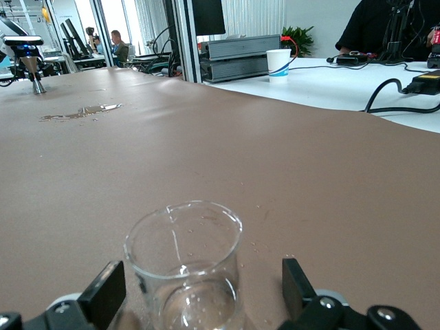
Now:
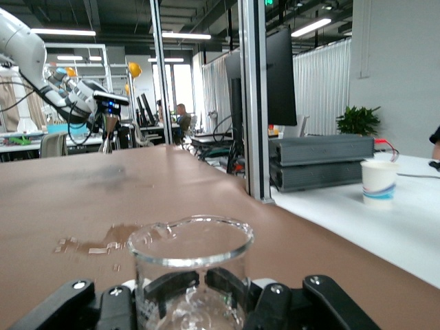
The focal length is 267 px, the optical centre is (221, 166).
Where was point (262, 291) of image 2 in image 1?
on the gripper
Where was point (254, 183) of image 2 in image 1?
[188, 73]
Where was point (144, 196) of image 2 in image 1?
[99, 95]
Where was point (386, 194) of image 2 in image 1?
[283, 72]
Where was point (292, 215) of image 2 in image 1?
[216, 89]
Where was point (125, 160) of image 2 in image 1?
[69, 80]
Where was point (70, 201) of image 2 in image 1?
[32, 104]
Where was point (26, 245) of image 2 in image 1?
[12, 123]
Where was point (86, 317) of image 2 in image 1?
on the gripper
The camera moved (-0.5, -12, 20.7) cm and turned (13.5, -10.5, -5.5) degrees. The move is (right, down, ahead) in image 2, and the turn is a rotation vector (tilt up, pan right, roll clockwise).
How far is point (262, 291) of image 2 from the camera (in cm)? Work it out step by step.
Same point in image 1: it moves with the camera, so can't triangulate
Depth by eye ≈ 10.9 cm
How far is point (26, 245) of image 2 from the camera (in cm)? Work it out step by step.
Same point in image 1: (12, 123)
Lens distortion: small
Corrected for the turn = (12, 123) rotated by (-13.5, 10.5, 5.5) degrees = (86, 172)
Shift in y = 172 - 245 = -73 px
Pixels from centre = 172 - 166 = 6 px
Depth = (focal length × move down - pixels from centre × move ahead) / shift = (267 × (-12) - 6 × 20.7) / (-73) = (-3204 - 124.2) / (-73) = -3328.2 / (-73) = 45.6 cm
